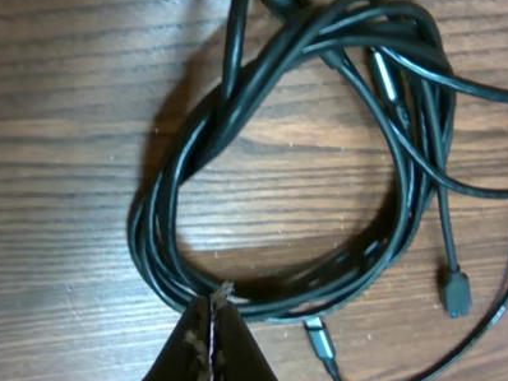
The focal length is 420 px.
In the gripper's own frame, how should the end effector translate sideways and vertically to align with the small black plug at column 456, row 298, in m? 0.131 m to the right, then 0.089 m down
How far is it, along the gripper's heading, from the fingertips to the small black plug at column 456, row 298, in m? 0.101 m
